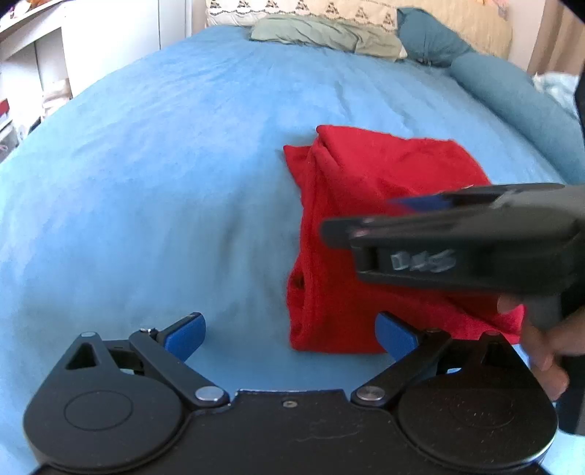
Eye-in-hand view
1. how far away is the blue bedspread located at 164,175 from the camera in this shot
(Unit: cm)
22.8
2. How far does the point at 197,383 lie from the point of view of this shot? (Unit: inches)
2.6
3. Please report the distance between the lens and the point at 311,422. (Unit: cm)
5.2
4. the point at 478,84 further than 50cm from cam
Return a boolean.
true
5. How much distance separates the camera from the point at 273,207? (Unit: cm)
21.6
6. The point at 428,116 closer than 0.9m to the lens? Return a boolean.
true
